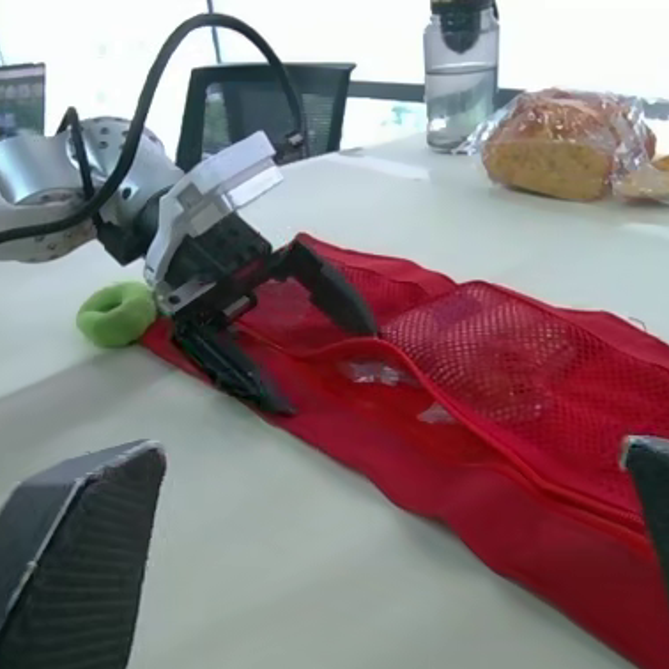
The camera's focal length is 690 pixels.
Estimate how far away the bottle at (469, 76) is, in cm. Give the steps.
Physical size ≈ 7.5 cm
Opposite edges: (425, 76), (496, 76)
Apparent size = 496 - 425 = 71 px
Depth = focal length · physical size / apparent size = 690 · 7.5 / 71 = 72.9 cm
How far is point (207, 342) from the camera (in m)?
0.40
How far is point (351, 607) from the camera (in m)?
0.25
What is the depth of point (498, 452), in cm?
30.0
